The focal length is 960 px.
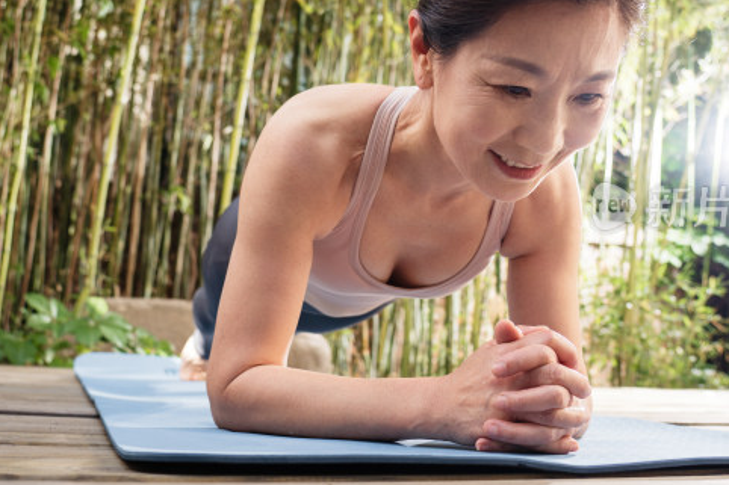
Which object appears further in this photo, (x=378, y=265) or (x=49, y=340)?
(x=49, y=340)

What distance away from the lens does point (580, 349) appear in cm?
153

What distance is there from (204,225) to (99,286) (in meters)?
0.51

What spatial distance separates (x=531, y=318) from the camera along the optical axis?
1603mm

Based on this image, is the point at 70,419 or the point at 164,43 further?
the point at 164,43

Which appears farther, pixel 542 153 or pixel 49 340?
pixel 49 340

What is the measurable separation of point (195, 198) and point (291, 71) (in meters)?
0.73

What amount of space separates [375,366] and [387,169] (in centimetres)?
241

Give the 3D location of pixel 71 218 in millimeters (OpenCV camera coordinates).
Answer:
(-1201, -99, 3883)

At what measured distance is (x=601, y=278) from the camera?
4342mm

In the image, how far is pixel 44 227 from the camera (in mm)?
3735

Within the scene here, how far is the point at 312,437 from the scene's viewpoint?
130cm

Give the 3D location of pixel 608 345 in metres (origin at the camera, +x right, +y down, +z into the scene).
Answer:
(1.06, 0.44, 4.23)

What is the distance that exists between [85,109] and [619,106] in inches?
98.5

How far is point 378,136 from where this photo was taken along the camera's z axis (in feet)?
4.95

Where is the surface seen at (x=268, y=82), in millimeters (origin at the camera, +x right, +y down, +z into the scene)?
(-433, -722, 4277)

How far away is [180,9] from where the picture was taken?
4.09m

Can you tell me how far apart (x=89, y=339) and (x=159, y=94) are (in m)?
1.36

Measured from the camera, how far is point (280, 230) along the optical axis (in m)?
1.36

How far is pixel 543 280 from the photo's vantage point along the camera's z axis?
1.61 metres

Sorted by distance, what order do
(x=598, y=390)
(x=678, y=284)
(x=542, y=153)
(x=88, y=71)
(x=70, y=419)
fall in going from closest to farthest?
(x=542, y=153)
(x=70, y=419)
(x=598, y=390)
(x=88, y=71)
(x=678, y=284)

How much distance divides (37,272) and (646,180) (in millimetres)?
2631

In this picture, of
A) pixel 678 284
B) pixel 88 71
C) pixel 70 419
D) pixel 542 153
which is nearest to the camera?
pixel 542 153
